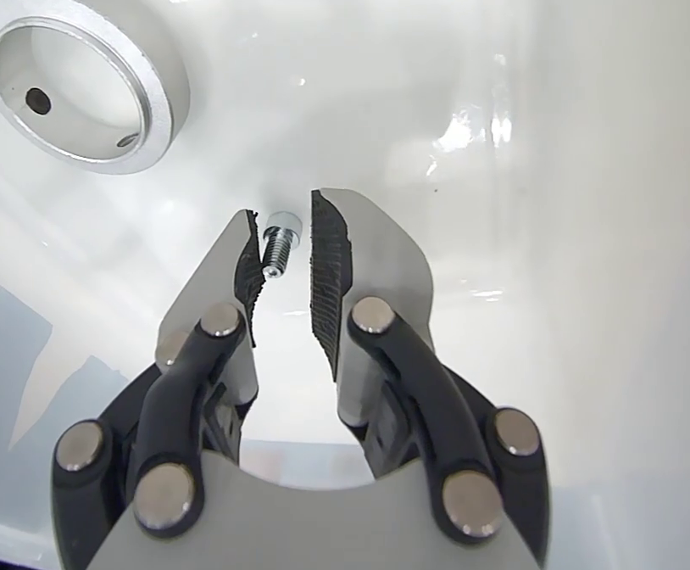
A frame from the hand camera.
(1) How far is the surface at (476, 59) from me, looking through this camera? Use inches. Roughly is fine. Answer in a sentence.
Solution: Relative to the camera, the surface at (476, 59) sits at a depth of 4 in.
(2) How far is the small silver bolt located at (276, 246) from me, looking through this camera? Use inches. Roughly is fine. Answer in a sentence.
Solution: Relative to the camera, the small silver bolt located at (276, 246) sits at a depth of 5 in.
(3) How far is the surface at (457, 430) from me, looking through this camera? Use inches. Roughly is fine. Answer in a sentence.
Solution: Relative to the camera, the surface at (457, 430) sits at a depth of 3 in.
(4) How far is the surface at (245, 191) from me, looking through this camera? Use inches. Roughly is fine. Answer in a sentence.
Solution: Relative to the camera, the surface at (245, 191) sits at a depth of 5 in.
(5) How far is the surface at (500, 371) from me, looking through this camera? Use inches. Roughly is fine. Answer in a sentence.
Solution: Relative to the camera, the surface at (500, 371) sits at a depth of 8 in.
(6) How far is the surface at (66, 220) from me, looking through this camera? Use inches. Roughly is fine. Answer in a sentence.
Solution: Relative to the camera, the surface at (66, 220) sits at a depth of 6 in.
